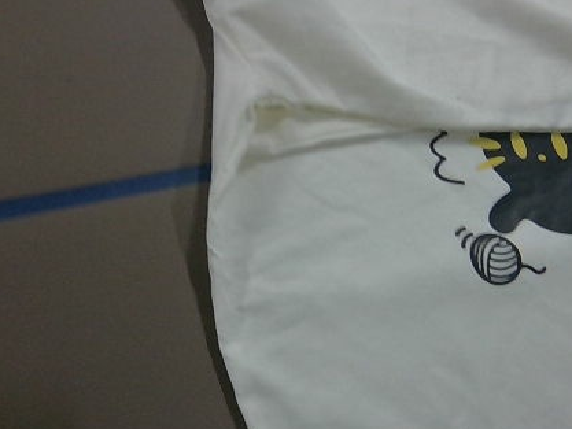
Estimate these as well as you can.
**Question:** Which one is closer to the lens, the surface at (519, 372) or the surface at (565, 148), in this image?
**Answer:** surface at (519, 372)

**Question:** What depth would a depth sensor at the camera report for the surface at (343, 148) in centimetres? Digits only.
**Answer:** 34.7

**Question:** The surface at (231, 65) is how far from the camera in centimetres? Digits only.
**Answer:** 33.9

**Question:** How far is the surface at (205, 318) from me, looking through this camera in centimetres? Digits only.
**Answer:** 29.5

**Question:** Camera-to-surface at (552, 10) range in centimetres? Digits only.
**Answer:** 43.7

**Question:** Find the distance between the surface at (362, 309) and the camera. I need it in centimetres. Digits only.
**Answer:** 31.5

**Question:** If you stretched a string from the surface at (231, 65) straight to the surface at (343, 148), how long would it be in centimetres? Digits only.
**Answer:** 7.5

